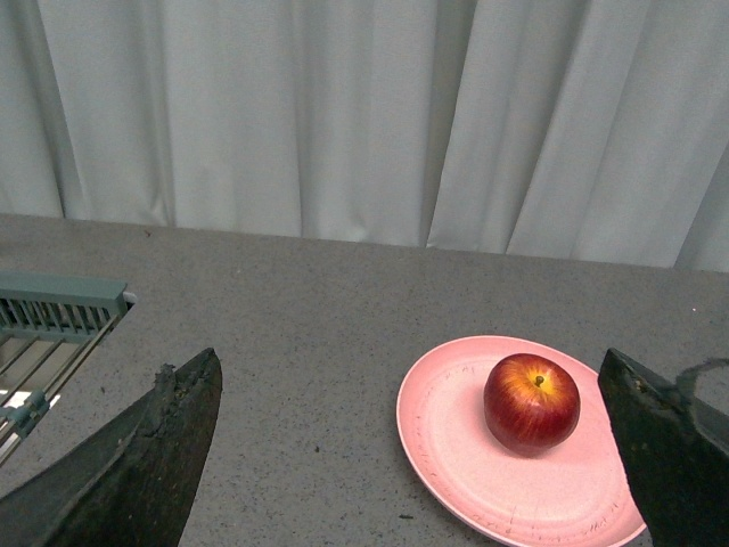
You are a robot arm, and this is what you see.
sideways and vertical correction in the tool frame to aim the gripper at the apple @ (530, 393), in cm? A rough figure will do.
right: 13 centimeters, then down: 20 centimeters

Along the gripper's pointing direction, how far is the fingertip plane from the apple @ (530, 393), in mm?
199 millimeters

